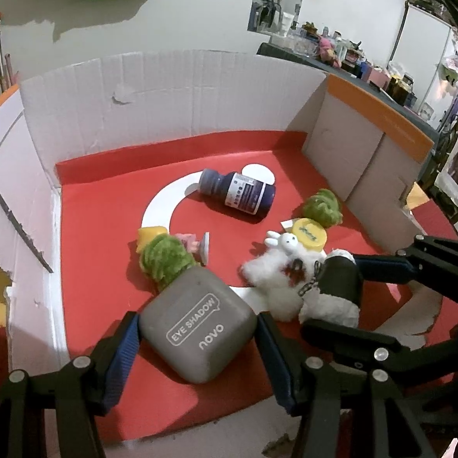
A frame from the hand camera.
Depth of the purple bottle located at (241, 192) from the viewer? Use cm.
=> 16.7 centimetres
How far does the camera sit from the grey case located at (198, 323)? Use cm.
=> 10.5 centimetres
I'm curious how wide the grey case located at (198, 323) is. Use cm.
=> 4.7 centimetres
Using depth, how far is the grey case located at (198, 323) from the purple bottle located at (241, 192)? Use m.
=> 0.104 metres
